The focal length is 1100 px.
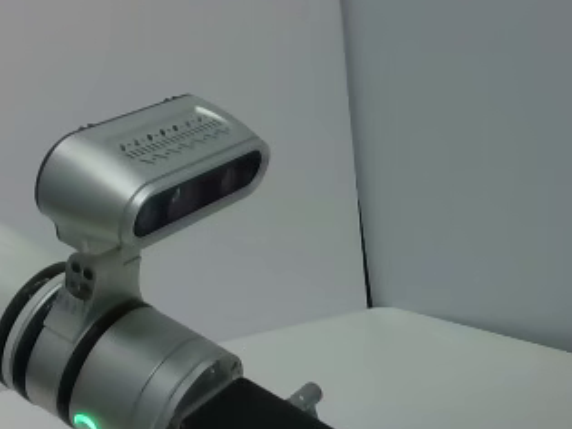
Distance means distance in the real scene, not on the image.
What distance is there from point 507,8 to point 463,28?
0.166ft

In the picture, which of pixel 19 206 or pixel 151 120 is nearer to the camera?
pixel 151 120

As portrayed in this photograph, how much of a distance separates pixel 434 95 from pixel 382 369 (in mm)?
234

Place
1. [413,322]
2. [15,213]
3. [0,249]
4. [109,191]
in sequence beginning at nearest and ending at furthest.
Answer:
[109,191], [0,249], [15,213], [413,322]

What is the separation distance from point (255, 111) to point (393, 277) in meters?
0.197

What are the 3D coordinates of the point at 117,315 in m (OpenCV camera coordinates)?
(-0.064, 0.038, 0.418)

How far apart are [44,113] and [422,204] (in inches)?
12.55

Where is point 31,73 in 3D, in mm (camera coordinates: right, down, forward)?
(-192, -106, 846)

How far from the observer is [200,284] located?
36.66 inches

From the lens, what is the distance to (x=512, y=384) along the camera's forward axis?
739 millimetres

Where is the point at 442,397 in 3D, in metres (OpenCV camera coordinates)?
(0.104, 0.122, 0.724)

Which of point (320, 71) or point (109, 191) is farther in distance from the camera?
point (320, 71)

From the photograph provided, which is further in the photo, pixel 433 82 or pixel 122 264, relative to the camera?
pixel 433 82

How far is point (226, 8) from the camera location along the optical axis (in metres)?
0.917

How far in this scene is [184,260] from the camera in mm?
922

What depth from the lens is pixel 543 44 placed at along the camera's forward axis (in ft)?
2.566

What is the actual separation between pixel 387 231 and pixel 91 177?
624 mm

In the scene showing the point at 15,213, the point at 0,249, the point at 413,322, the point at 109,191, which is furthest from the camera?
the point at 413,322

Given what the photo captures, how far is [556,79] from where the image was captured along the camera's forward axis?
77.8cm

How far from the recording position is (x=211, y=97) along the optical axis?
3.018 ft

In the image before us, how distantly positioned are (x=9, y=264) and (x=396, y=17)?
549 mm

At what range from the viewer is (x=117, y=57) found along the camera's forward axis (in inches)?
34.49

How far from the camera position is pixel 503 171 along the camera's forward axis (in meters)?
0.841
